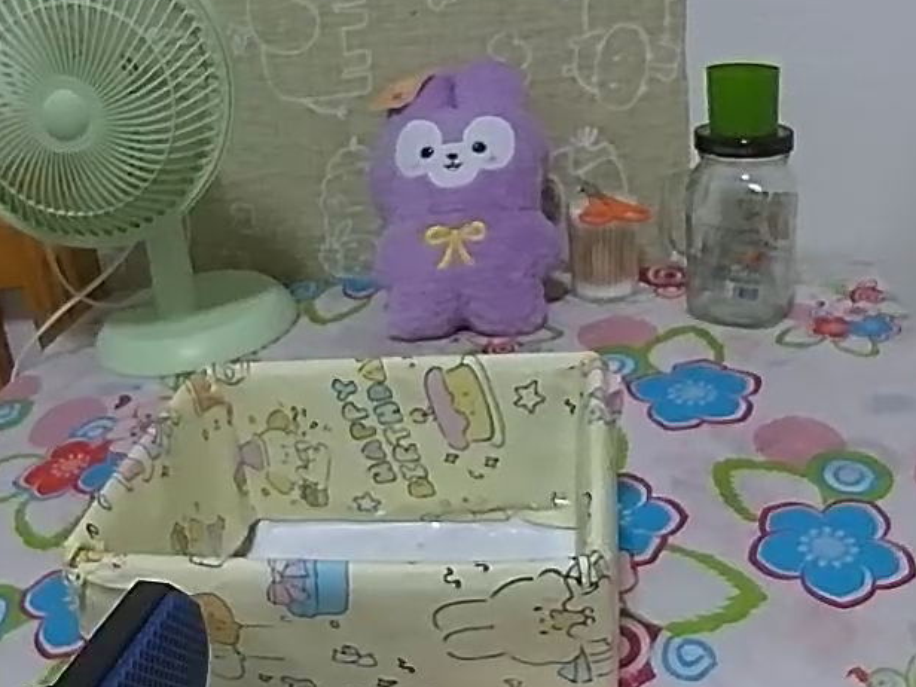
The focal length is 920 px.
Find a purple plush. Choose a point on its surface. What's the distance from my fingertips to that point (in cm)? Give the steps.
Where the fingertips would meet: at (592, 582), depth ≈ 12.9 cm
Purple plush: at (455, 174), depth ≈ 66.2 cm
Ahead = object depth − fingertip depth = 66.2 − 12.9 = 53.3 cm
Right of the fingertips ≈ -9.5 cm
Down from the fingertips ≈ -15.1 cm
Total distance = √(ahead² + right² + down²) = √(53.3² + (-9.5)² + (-15.1)²) = 56.2 cm
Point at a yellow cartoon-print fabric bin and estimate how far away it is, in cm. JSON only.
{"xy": [472, 658], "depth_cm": 28.8}
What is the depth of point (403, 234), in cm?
66.4
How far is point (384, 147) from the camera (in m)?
0.689
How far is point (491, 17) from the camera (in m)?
0.718
